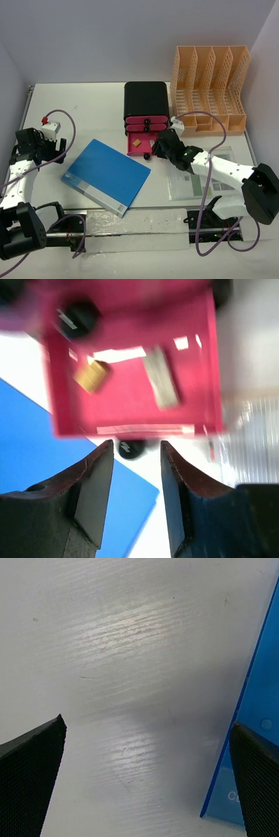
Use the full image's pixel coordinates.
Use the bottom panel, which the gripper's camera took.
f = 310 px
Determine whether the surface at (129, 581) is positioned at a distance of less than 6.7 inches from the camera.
No

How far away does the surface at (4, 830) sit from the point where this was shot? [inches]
Roughly 3.9 inches

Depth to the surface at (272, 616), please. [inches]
Roughly 8.1 inches

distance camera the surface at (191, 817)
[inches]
Roughly 9.4 inches

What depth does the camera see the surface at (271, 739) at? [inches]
Roughly 8.4 inches

